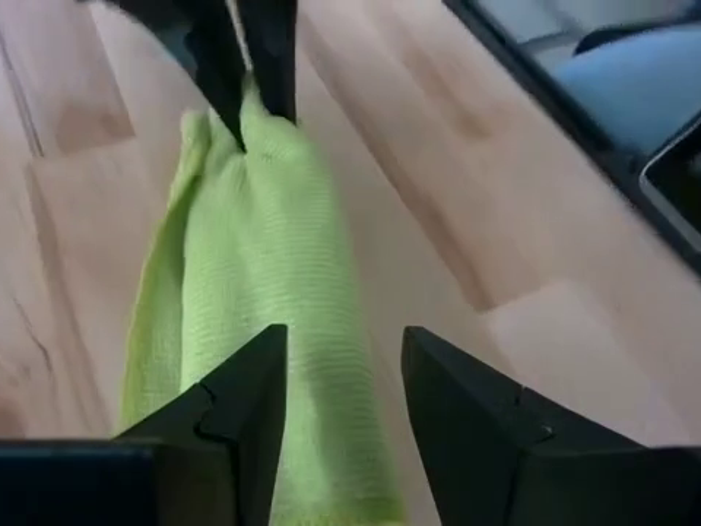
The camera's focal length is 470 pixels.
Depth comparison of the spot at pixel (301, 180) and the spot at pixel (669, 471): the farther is the spot at pixel (301, 180).
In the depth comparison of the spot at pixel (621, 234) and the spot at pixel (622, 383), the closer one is the spot at pixel (622, 383).
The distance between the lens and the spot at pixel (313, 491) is 12 centimeters.
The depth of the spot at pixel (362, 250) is 18 centimeters.
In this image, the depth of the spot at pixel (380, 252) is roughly 18 centimeters.
